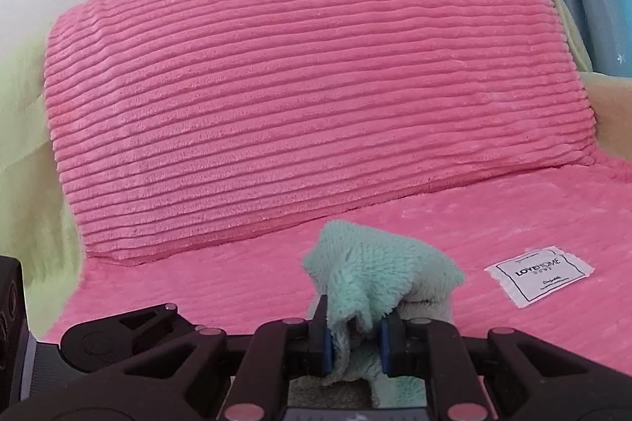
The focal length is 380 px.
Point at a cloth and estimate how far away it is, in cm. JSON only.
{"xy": [370, 273], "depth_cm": 11.5}
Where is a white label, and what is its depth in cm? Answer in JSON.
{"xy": [529, 276], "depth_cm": 32.2}
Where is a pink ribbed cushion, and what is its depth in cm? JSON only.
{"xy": [231, 101], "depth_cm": 48.4}
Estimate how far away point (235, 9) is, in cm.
46.8
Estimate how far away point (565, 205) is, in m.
0.447
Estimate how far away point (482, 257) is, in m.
0.379
